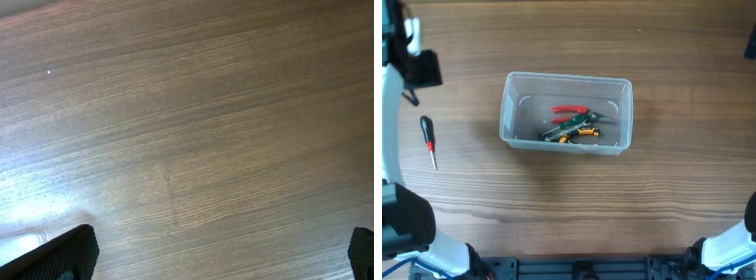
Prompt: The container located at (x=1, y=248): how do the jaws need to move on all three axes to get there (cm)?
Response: left 31.0, down 21.1 and forward 19.2

